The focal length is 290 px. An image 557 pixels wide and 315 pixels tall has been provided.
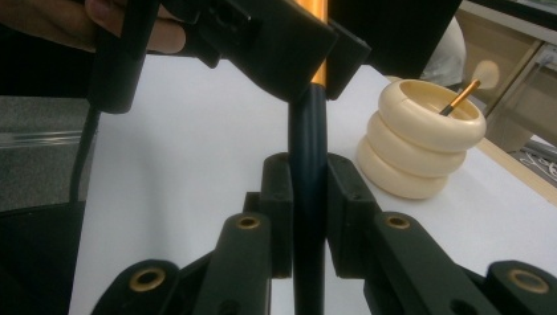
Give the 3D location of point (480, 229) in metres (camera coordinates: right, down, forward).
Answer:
(0.208, 0.075, 0.295)

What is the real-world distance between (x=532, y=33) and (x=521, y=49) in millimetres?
69

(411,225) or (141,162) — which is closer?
(411,225)

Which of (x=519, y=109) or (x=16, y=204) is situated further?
(x=519, y=109)

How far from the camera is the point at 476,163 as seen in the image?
394 millimetres

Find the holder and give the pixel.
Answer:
(422, 148)

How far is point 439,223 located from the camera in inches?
11.47

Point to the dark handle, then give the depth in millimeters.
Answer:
(307, 163), 80 millimeters

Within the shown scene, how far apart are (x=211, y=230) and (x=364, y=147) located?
18.5cm

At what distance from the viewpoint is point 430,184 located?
291mm

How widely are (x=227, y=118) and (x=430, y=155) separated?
0.23m

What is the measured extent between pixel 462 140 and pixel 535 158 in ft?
7.11

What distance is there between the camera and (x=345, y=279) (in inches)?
8.76

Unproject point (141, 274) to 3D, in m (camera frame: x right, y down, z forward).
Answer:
(-0.027, 0.023, 0.057)

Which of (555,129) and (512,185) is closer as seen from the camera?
(512,185)

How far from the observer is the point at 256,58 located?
0.243 ft

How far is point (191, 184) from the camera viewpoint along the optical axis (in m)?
0.27

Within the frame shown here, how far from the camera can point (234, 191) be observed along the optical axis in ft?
0.89

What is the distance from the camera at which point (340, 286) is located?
0.22 m
